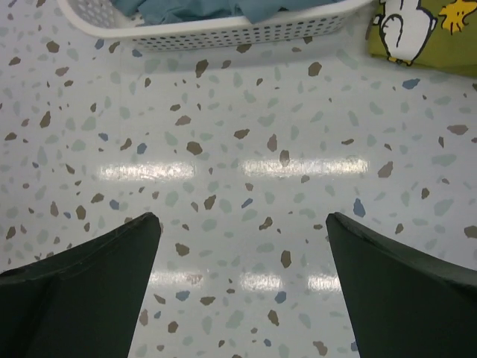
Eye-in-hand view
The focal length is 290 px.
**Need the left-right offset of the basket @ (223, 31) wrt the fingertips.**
My estimate is 0.8in to the left.

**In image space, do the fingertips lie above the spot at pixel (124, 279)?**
Yes.

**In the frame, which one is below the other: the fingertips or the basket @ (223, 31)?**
The fingertips appear below the basket @ (223, 31) in the frame.

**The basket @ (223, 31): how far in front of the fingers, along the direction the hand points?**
I'd say 9.3in.

